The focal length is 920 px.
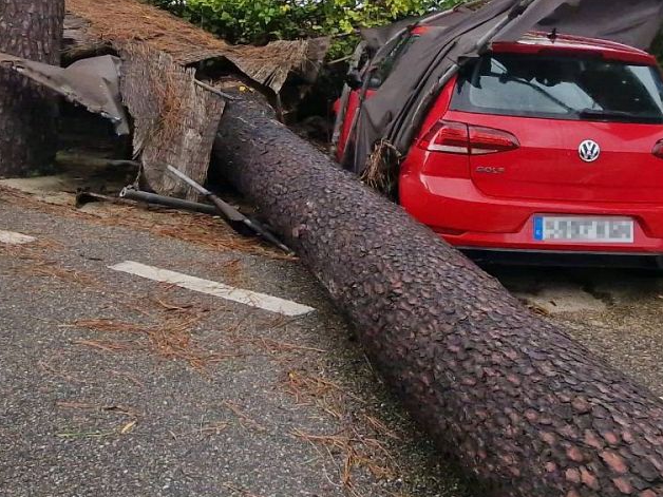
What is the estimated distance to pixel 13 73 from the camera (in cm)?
717

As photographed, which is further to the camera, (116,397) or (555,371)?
(116,397)

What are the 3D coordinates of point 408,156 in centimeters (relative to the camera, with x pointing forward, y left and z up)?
(496, -42, 50)

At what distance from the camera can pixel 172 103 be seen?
6868 millimetres

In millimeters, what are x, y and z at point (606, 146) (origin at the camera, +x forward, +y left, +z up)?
(4630, -1425, 530)

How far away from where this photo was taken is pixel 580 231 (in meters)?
4.70

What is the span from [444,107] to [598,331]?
140 centimetres

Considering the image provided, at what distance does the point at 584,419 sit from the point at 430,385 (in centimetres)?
68

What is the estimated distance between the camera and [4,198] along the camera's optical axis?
675cm

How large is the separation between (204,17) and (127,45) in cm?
197

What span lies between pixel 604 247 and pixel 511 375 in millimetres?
2174

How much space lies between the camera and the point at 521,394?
2.69 m

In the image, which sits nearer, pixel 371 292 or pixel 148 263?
pixel 371 292

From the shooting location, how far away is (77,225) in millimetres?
6112

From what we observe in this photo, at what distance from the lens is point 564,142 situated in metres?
4.62

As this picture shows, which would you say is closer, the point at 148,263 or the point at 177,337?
the point at 177,337

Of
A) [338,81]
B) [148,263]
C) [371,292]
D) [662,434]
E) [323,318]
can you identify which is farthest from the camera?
[338,81]

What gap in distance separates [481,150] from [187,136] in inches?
114

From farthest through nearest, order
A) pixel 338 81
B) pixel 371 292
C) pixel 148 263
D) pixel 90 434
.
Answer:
pixel 338 81
pixel 148 263
pixel 371 292
pixel 90 434

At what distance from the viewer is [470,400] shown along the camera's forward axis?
2.82m

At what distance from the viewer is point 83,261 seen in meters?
5.27

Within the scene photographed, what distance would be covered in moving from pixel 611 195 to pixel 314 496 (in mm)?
2630

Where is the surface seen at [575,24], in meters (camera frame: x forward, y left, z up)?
(5.66, -1.56, 1.42)
